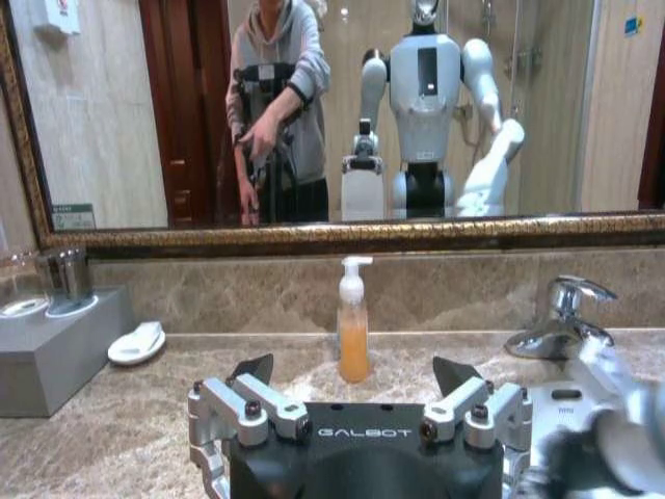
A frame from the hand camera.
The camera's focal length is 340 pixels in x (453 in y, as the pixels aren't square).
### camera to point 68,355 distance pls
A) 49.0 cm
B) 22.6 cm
A

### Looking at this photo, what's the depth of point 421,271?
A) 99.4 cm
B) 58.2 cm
B

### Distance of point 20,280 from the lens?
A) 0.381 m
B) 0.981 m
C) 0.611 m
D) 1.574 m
C

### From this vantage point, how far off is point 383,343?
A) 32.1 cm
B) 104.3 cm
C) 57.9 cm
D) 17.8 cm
C

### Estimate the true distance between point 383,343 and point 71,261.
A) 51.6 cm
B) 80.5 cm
A

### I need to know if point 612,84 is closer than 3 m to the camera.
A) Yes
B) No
A

